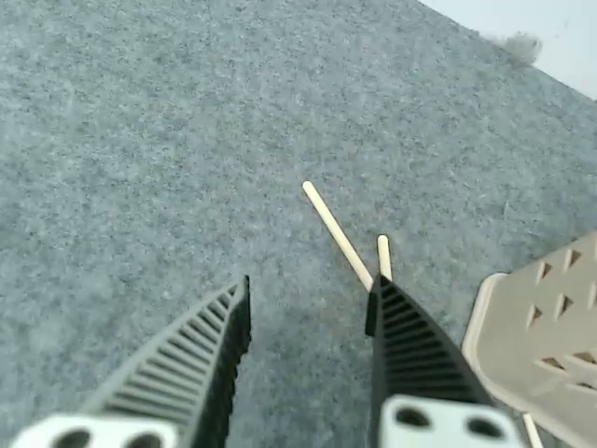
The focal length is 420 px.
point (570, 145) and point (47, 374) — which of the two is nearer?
point (47, 374)

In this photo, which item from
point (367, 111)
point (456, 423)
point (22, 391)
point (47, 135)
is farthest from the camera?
point (367, 111)

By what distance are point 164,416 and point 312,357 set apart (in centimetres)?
12.9

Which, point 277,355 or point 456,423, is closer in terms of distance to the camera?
point 456,423

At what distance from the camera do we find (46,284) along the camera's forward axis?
18.6 cm

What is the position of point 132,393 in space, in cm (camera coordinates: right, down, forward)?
(-3.2, 3.2, 8.1)

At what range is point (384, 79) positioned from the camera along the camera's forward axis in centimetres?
29.7

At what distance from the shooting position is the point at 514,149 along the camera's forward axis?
0.296m

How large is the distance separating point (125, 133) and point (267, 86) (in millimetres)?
92

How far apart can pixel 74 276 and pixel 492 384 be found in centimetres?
21.0

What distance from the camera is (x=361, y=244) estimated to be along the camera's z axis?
234 millimetres

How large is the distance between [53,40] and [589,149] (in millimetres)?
369

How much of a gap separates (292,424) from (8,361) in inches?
4.71

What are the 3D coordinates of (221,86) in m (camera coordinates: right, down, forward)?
(-0.046, -0.086, 0.259)

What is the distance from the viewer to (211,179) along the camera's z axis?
22.8 centimetres

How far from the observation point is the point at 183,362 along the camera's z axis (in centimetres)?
8.9

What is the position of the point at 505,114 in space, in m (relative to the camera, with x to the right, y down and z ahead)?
(0.153, -0.082, 0.311)

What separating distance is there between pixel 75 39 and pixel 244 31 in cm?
10.5

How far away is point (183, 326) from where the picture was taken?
9.9 cm

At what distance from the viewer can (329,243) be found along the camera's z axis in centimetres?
22.9

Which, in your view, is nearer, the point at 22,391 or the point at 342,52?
the point at 22,391

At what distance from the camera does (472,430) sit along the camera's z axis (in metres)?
0.073

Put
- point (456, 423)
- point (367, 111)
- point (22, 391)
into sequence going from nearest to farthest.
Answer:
1. point (456, 423)
2. point (22, 391)
3. point (367, 111)
